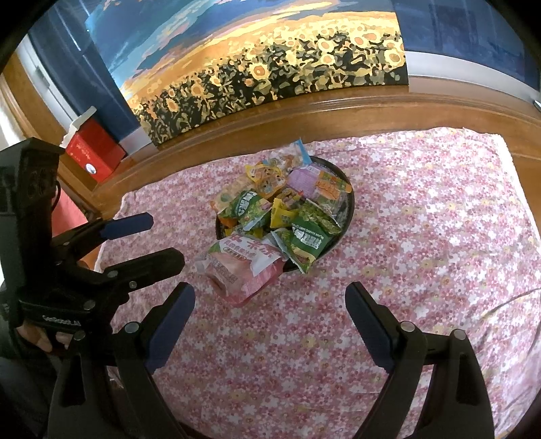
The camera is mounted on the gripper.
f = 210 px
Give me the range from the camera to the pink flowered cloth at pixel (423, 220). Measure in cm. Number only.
18.5
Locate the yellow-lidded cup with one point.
Not visible.
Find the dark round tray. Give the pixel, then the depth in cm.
(348, 209), 21.5 centimeters
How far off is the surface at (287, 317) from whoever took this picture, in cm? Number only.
18.7
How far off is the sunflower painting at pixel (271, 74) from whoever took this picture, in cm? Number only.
24.7
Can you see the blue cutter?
No.
